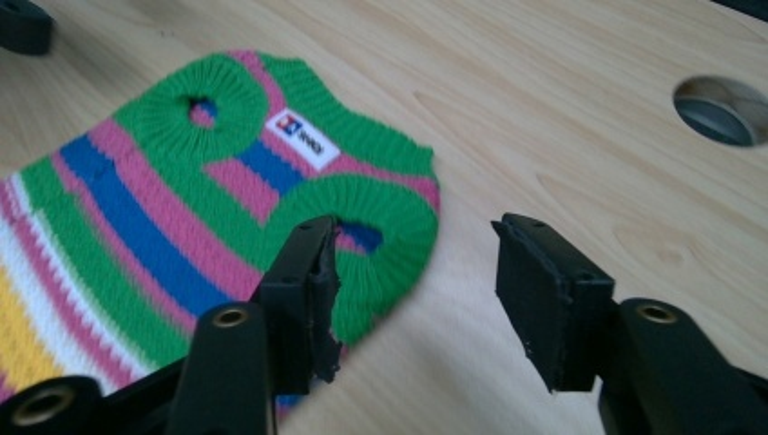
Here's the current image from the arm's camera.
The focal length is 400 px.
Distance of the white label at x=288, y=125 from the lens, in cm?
19.0 cm
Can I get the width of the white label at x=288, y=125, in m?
0.014 m
